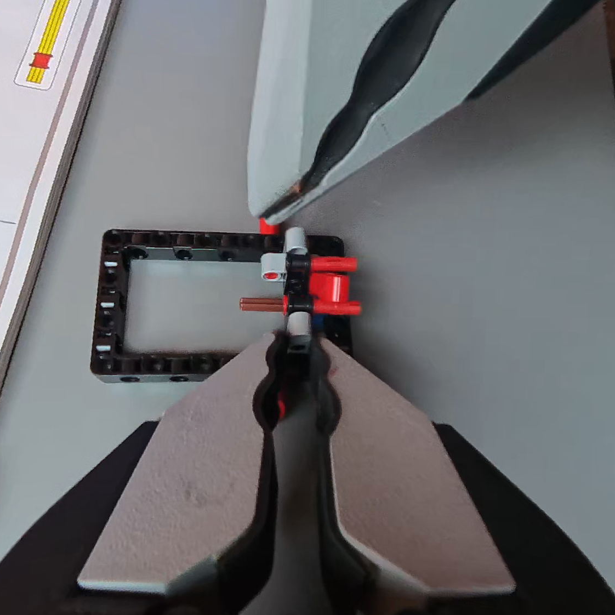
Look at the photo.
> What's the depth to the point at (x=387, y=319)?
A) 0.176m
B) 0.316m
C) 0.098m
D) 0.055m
A)
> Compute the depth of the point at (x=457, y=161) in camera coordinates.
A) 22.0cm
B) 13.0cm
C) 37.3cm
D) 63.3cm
A)
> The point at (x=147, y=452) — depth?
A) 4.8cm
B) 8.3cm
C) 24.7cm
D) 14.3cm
B)
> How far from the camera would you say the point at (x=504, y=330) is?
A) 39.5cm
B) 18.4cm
B)
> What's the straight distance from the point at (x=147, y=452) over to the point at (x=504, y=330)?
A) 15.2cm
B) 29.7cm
A)
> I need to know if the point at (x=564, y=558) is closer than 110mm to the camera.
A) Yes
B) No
A)
